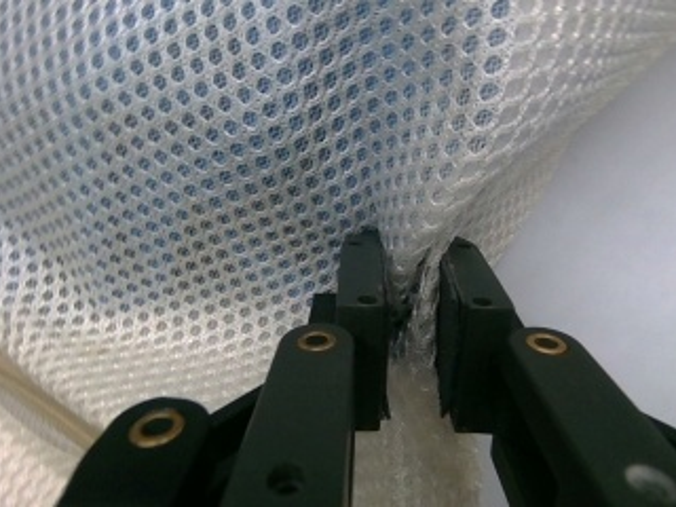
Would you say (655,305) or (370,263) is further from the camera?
(655,305)

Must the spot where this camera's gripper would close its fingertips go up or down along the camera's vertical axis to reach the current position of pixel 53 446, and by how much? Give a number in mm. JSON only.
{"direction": "down", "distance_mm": 56}

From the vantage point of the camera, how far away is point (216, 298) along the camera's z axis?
0.145m

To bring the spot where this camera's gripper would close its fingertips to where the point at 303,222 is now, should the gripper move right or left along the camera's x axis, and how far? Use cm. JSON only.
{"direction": "left", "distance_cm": 2.5}

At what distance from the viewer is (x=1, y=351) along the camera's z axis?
0.525ft

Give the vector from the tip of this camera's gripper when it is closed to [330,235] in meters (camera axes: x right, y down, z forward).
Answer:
(-0.017, -0.011, 0.012)

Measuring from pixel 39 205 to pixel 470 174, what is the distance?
132 millimetres

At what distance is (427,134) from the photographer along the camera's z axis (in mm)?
92

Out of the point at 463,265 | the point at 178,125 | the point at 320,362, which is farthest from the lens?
the point at 178,125

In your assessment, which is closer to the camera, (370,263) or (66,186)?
(370,263)

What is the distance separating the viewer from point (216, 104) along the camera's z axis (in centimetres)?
11.2

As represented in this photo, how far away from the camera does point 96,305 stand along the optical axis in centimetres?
15.3

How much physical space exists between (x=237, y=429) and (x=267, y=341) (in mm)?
79

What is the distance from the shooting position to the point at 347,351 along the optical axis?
68 mm

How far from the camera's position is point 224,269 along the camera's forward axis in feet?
0.461

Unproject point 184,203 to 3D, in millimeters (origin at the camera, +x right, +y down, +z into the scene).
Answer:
(-43, -14, 131)

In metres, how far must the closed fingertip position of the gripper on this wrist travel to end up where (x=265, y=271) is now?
0.045

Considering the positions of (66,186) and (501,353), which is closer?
(501,353)

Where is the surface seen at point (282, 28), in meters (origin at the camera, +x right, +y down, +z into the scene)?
(-0.012, -0.049, 0.100)

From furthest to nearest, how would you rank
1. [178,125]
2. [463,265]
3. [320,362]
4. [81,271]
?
[81,271] > [178,125] > [463,265] > [320,362]

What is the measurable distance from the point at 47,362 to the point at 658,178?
207 millimetres

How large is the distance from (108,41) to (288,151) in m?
0.049

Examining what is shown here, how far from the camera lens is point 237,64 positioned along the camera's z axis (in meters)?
0.106

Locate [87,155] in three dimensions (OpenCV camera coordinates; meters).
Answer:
(-0.069, -0.027, 0.131)

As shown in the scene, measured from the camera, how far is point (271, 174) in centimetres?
12.1

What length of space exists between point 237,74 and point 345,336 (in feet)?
0.230

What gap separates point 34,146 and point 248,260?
2.76 inches
